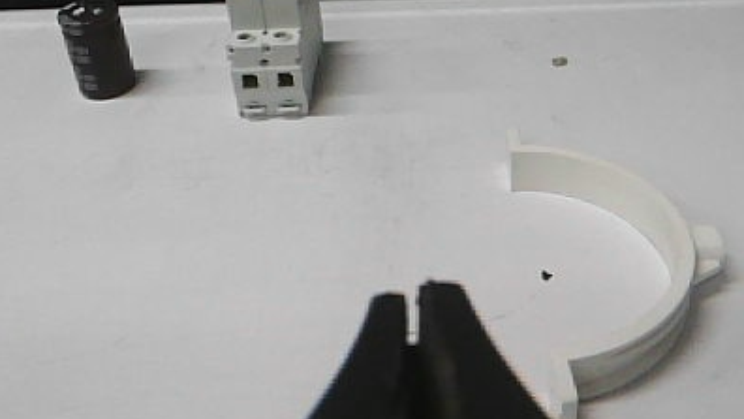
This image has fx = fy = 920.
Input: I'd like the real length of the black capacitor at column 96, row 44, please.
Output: roughly 5.1 centimetres
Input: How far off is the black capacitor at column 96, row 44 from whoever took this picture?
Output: roughly 47.2 centimetres
